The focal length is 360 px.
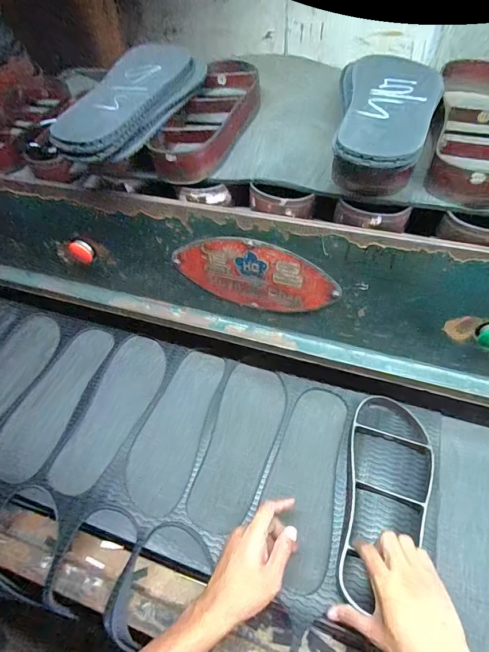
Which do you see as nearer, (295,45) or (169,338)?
(169,338)

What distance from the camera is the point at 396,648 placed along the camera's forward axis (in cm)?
37.0

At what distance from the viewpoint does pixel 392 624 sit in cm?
37.6

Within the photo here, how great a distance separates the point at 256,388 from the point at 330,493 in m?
0.201

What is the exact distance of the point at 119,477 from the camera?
1.825 feet

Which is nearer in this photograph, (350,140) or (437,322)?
(350,140)

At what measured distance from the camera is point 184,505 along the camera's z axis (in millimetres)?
526

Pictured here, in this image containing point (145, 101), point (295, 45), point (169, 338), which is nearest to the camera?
point (145, 101)

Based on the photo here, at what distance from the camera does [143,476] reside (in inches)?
22.06

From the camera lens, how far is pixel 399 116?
36.1cm

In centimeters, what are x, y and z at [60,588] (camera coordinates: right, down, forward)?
(-24.7, 35.3, 49.0)

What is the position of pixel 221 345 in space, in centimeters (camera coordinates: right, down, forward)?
(-4.2, 3.5, 66.9)

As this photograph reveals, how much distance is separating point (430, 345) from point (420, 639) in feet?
1.065

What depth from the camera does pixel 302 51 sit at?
131.5 cm

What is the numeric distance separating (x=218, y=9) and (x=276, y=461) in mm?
1470

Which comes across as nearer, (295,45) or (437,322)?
(437,322)

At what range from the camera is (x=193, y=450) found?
579 mm

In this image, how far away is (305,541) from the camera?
0.497m

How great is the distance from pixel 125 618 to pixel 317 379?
43.2 centimetres

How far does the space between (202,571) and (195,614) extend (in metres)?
0.076

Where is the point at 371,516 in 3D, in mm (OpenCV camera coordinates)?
(171, 257, 491)

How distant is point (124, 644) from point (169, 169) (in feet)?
1.979

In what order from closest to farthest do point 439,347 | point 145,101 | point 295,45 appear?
point 145,101 < point 439,347 < point 295,45
